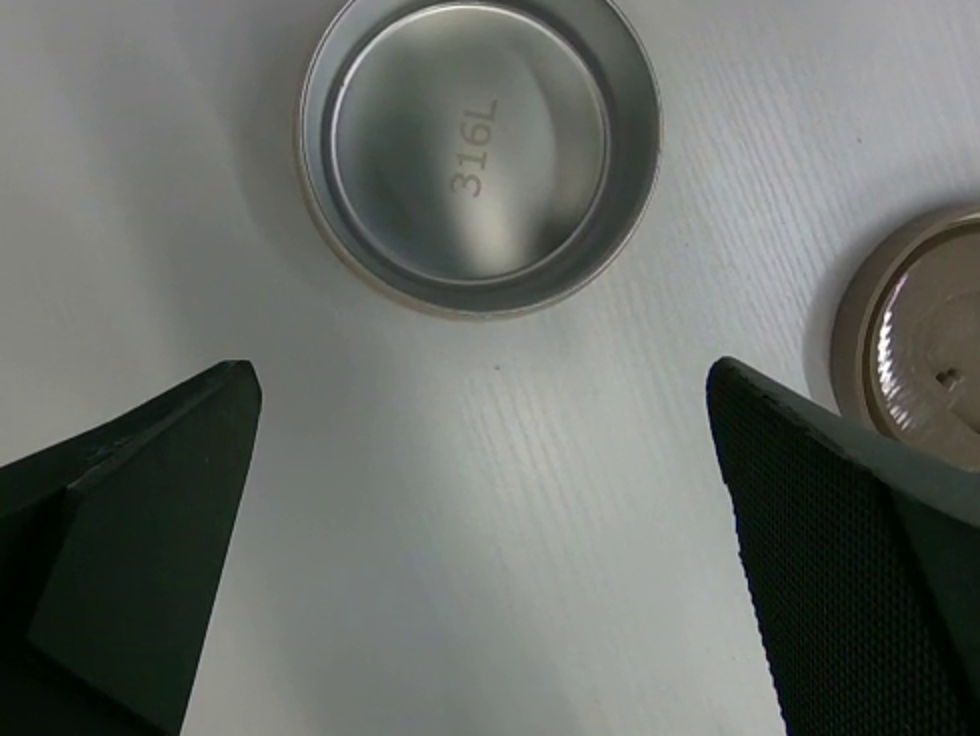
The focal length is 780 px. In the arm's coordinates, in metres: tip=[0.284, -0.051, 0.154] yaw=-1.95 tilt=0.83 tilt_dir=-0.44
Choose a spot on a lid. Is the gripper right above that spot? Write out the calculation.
Lid: pixel (969, 319)
Going straight down, the gripper lands at: (459, 327)
Offset right in the image ≈ 0.196 m
Offset up in the image ≈ -0.004 m
Image right, in the arm's axes = (cos(yaw), sin(yaw)) = (cos(-1.95), sin(-1.95)) = (-0.370, -0.929)
Image up, in the arm's axes = (-sin(yaw), cos(yaw)) = (0.929, -0.370)
Move = offset right × image right + offset up × image up = 0.196 × (-0.370, -0.929) + (-0.004) × (0.929, -0.370) = (-0.076, -0.181) m
Target = tip + move = (0.284, -0.051) + (-0.076, -0.181) = (0.208, -0.232) m
Length of the move = √((-0.076)² + (-0.181)²) = 0.196 m
Lined up (within 0.02 m)? 0.196 ≥ 0.02, so no
